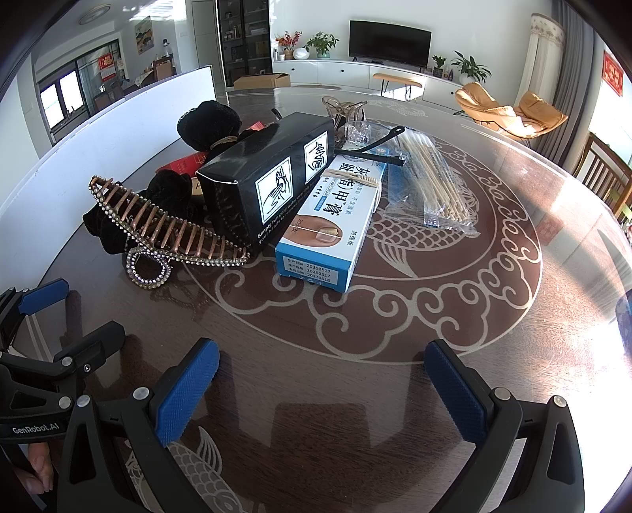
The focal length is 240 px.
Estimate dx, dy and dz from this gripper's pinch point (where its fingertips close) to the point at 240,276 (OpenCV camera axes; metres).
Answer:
(-0.049, -0.032, 0.011)

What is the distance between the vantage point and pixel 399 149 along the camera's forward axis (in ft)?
0.632

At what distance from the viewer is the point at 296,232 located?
118 mm

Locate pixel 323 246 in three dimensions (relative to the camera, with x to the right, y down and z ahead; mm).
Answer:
(2, -11, 114)

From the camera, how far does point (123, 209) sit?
8.2 cm

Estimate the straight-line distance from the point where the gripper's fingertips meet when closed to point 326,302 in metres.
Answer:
0.018

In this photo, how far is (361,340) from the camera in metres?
0.116

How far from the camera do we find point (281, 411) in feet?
0.315

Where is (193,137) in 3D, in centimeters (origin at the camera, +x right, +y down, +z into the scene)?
(-11.2, -11.6, 17.1)

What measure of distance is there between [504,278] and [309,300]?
0.138m

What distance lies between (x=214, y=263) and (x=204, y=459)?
100 millimetres

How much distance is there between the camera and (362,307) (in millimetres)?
128

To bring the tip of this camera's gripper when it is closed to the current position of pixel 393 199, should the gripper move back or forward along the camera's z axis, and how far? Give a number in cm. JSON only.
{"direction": "forward", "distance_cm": 5.2}

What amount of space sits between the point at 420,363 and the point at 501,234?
141mm

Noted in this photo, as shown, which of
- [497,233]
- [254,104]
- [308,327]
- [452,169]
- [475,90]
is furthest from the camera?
[475,90]

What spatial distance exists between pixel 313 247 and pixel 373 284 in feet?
0.146

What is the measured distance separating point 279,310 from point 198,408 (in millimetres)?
69

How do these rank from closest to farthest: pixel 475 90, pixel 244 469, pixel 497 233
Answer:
pixel 244 469 → pixel 497 233 → pixel 475 90

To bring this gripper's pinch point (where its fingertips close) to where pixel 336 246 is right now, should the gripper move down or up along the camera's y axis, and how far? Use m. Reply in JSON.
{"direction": "up", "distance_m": 0.047}

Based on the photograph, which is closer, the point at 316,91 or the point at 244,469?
the point at 244,469

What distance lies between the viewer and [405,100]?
206.3 cm

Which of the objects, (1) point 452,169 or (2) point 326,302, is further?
(1) point 452,169

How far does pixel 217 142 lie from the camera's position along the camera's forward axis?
17.5 cm

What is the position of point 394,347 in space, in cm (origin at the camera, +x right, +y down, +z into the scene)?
(3.7, 4.0, 11.3)

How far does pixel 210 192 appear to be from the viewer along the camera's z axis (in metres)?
0.102

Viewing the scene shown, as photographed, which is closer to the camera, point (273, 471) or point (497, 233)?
point (273, 471)
